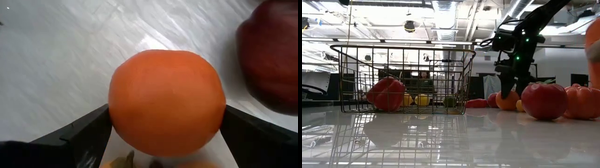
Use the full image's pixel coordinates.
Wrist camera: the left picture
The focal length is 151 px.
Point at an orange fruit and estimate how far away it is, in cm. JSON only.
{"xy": [166, 101], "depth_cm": 8.0}
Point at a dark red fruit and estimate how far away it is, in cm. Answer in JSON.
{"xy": [269, 55], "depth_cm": 9.5}
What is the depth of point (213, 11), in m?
0.132
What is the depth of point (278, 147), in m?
0.059
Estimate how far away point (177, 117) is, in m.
0.080
